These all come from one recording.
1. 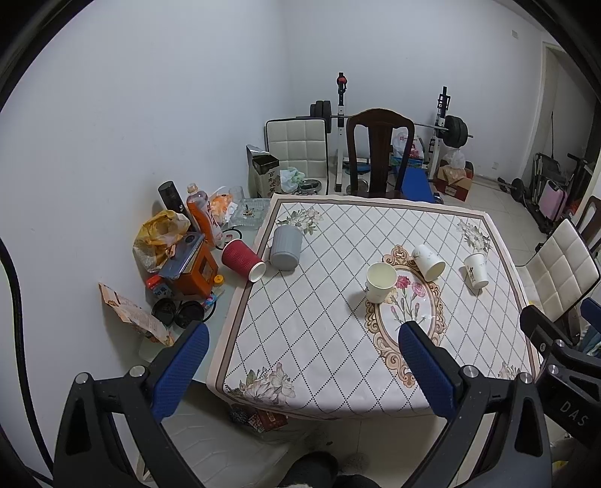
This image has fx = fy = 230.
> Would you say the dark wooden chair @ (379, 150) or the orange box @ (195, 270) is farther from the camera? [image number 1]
the dark wooden chair
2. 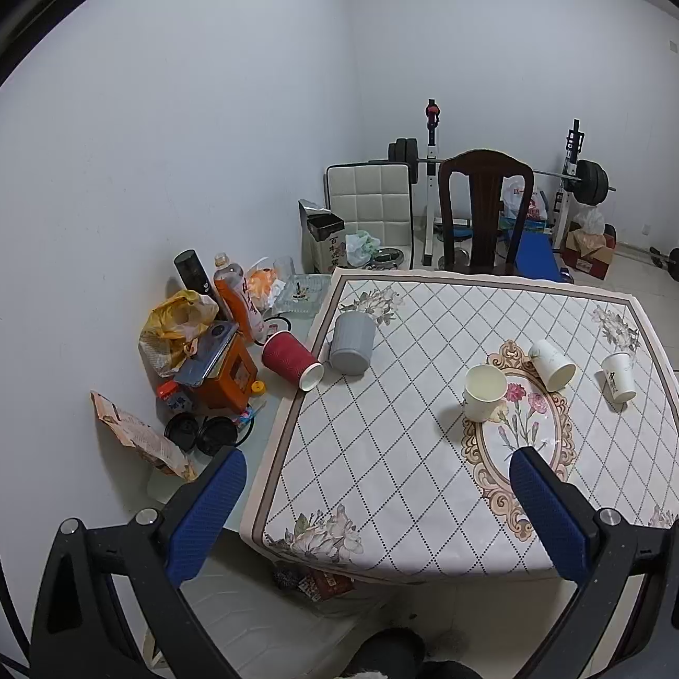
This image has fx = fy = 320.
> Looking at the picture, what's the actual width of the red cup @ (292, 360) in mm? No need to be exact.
76 mm
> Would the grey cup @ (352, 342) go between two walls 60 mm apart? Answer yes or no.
no
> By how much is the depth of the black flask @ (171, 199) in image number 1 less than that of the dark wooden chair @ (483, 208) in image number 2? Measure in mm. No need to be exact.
678 mm
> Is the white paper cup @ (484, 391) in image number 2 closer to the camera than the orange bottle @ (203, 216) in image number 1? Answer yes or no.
yes
